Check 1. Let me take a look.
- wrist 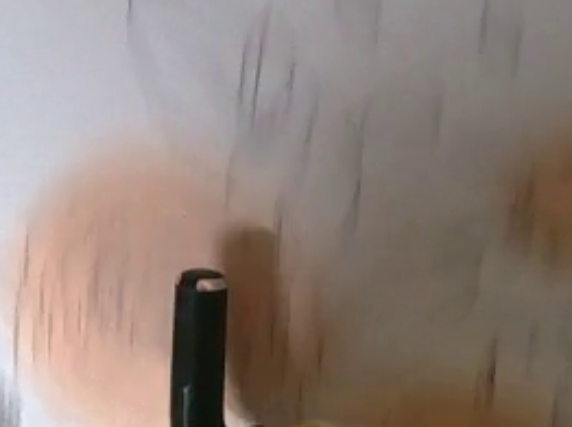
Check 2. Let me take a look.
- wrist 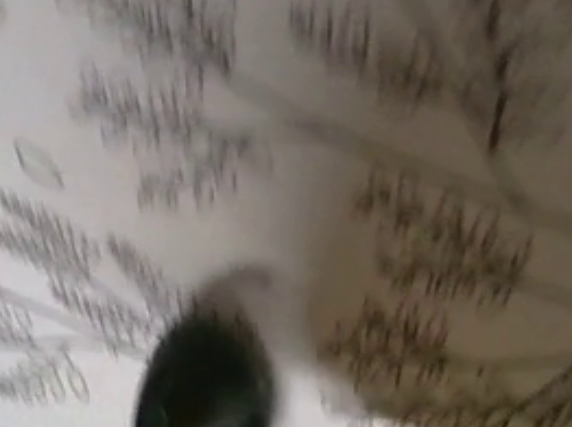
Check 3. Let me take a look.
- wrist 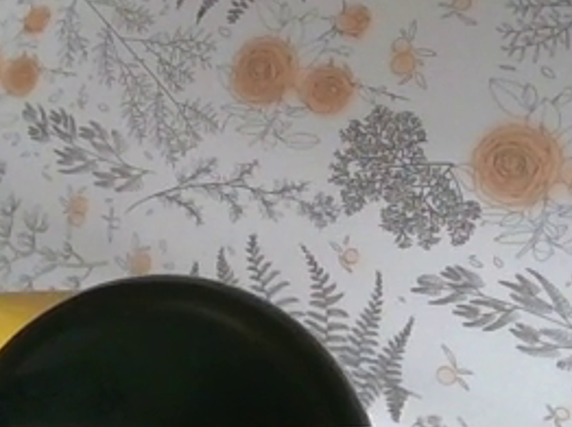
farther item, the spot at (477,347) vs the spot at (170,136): the spot at (170,136)
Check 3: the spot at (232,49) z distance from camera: 19.1 inches
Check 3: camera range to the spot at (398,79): 17.4 inches
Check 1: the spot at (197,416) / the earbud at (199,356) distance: 0.3 inches
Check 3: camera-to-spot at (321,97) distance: 18.0 inches
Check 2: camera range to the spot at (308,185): 3.7 inches
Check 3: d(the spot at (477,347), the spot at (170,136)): 8.1 inches
